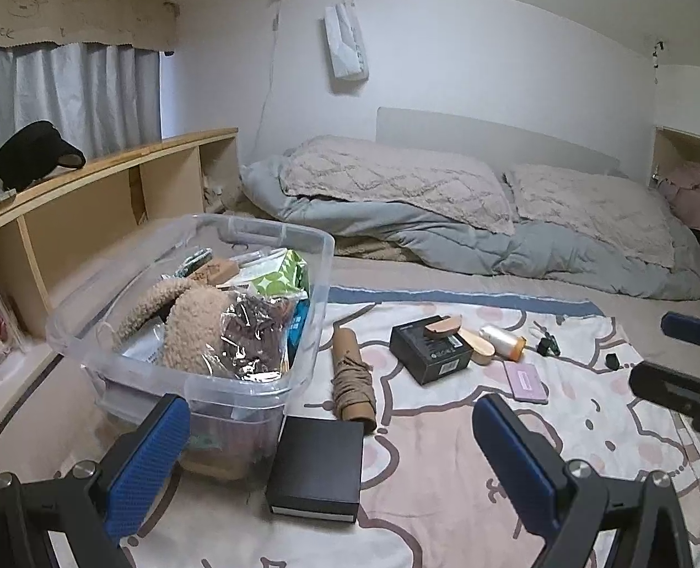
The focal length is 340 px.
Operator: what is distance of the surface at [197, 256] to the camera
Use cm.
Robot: Roughly 49.5 centimetres
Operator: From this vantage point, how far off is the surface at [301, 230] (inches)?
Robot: Roughly 21.5 inches
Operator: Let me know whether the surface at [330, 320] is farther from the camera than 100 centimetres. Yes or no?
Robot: No
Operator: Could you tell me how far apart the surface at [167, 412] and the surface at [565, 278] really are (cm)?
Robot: Roughly 104.3 centimetres
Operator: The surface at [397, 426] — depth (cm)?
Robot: Roughly 42.3 centimetres
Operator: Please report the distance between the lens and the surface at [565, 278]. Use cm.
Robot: Roughly 86.0 centimetres
